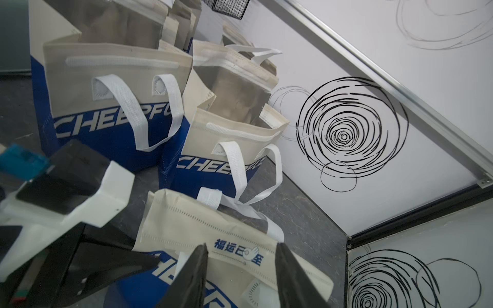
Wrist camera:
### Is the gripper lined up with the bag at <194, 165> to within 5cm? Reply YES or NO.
NO

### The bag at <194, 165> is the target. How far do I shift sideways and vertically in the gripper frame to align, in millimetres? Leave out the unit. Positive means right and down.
[-81, 57]

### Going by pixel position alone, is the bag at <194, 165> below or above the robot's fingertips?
above

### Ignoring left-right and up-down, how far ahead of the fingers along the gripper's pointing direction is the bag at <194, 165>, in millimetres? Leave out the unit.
186

